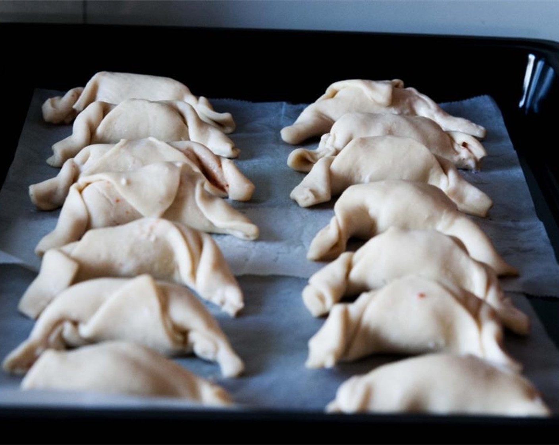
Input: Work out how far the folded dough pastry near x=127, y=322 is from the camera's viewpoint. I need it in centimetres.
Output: 75.4
